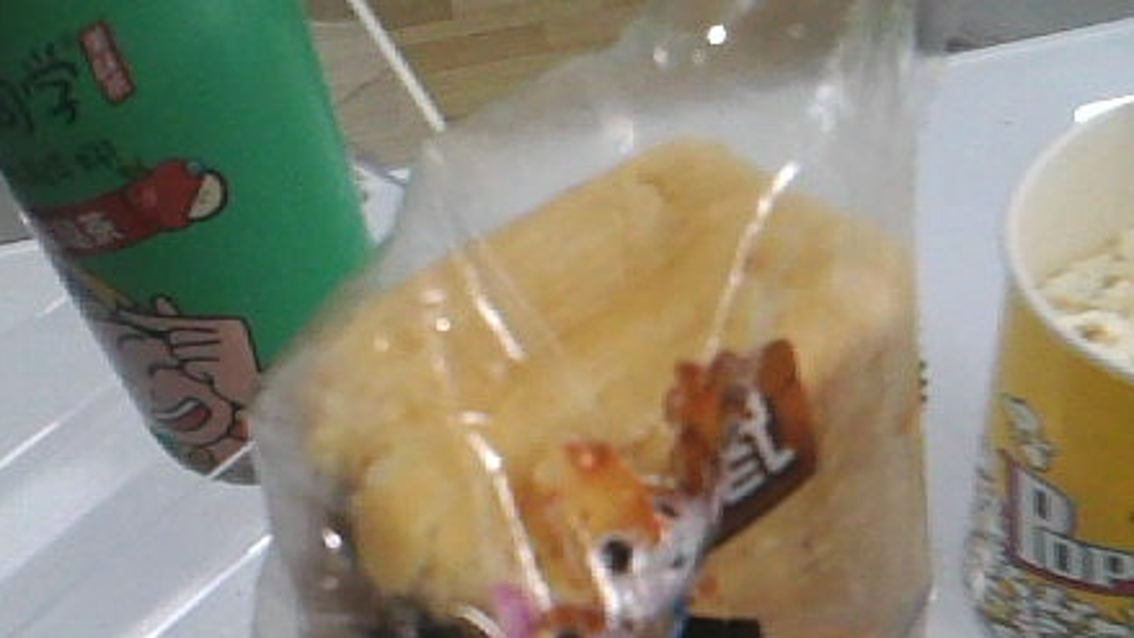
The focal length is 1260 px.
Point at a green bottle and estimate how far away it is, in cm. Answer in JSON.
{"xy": [120, 37], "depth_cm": 20.9}
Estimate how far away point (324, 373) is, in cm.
10.8
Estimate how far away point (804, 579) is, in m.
0.139
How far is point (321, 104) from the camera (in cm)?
24.8
